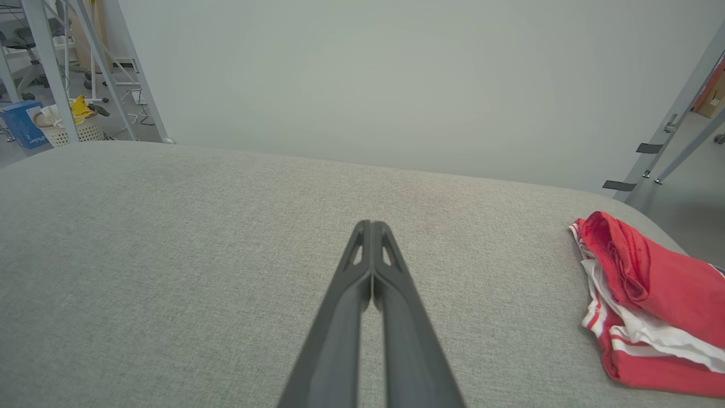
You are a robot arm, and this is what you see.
| farther from lens, point x=319, y=126 or point x=63, y=131 | Point x=63, y=131 |
| nearer item, point x=614, y=384 vs point x=596, y=156 | Point x=614, y=384 |
| depth to point x=481, y=300 | 25 cm |
| camera depth of point x=212, y=102 | 71 cm |
| estimated depth of point x=524, y=226 | 34 cm |
